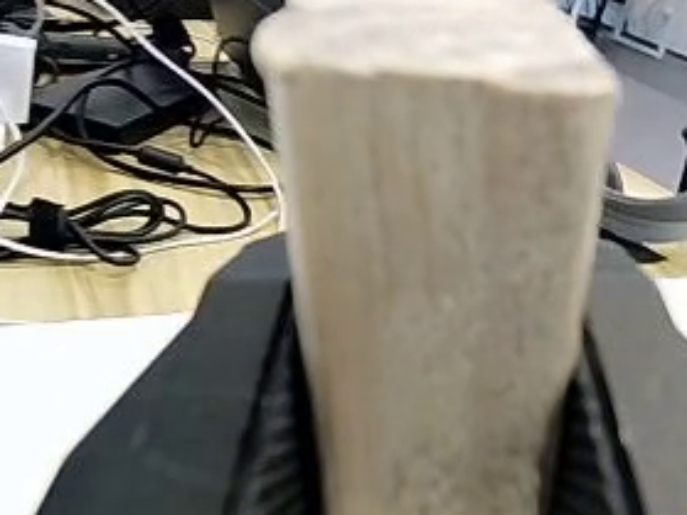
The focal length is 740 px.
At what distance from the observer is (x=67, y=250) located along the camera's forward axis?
0.51m

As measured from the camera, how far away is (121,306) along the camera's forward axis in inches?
18.68

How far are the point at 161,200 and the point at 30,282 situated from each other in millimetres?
127

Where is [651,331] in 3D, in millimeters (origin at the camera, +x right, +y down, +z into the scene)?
(29, 7, 67)

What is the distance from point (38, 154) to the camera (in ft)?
2.04

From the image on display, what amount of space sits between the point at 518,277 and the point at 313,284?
0.02m

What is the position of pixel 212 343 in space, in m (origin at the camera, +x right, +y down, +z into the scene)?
(-0.012, 0.008, 0.070)

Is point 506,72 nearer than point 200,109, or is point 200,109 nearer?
point 506,72

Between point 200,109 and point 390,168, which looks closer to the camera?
point 390,168

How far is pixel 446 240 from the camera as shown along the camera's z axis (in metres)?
0.06

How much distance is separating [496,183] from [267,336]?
0.086 feet

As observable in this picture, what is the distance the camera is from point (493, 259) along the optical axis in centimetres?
6.0

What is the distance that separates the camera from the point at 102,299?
0.47 m

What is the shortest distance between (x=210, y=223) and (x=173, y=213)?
0.03 meters

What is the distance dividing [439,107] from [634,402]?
0.096 ft

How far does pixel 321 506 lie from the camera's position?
0.08 metres

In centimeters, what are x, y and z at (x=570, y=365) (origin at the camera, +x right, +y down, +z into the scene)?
(2.0, 0.9, 6.4)

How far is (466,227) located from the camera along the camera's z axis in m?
0.06

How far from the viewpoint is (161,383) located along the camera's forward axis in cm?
6.7
